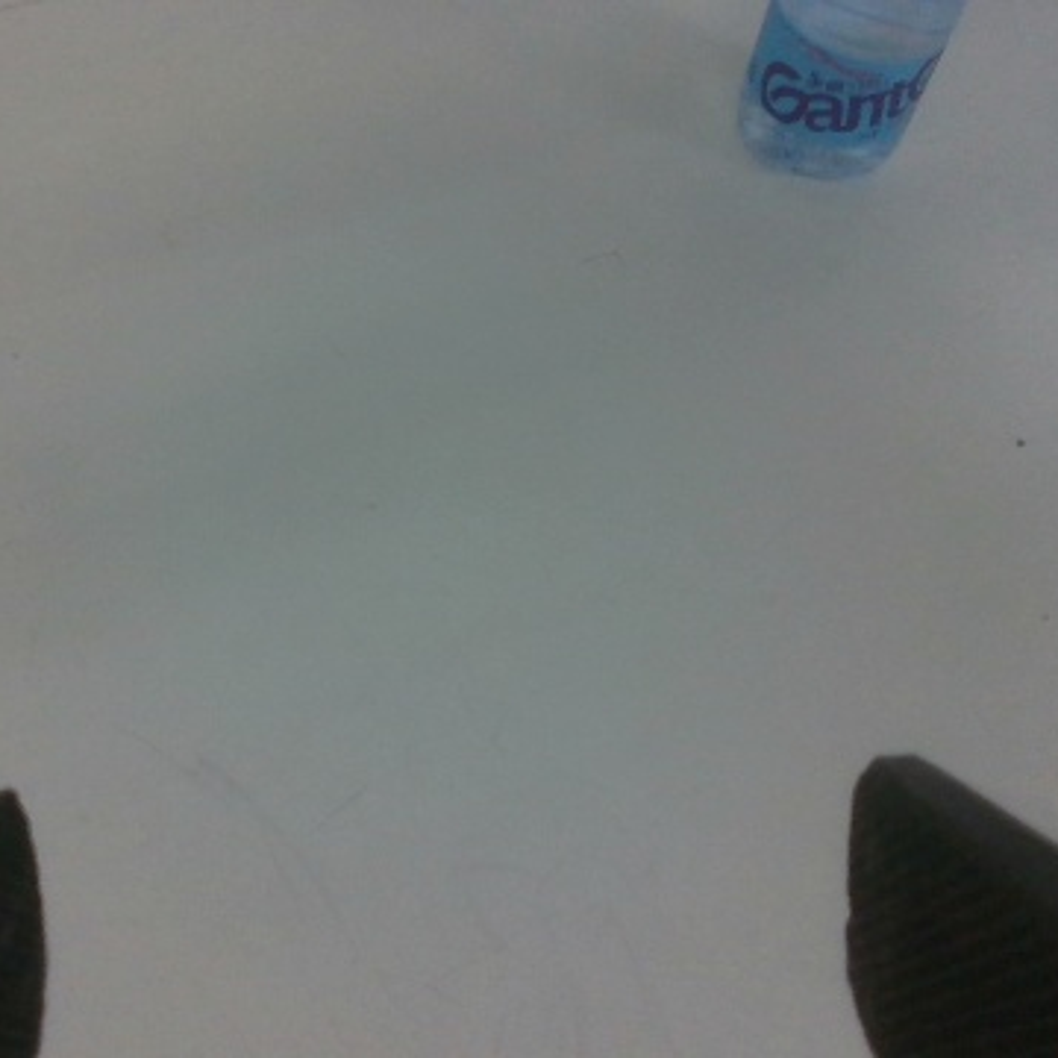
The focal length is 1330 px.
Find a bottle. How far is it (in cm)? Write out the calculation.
Position in the image: (847, 54)
Opposite edges: (745, 89), (924, 89)
Size in the image = 924 - 745 = 179 px
True size ≈ 6.5 cm
Distance from the camera = focal length × true size / size in the image = 1330 × 6.5 / 179 = 48.3 cm
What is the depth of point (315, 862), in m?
0.370
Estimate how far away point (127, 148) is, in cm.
55.7
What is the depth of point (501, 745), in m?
0.394
